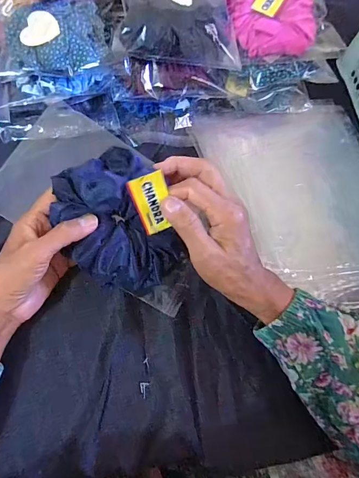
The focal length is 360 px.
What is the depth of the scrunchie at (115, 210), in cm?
33.2
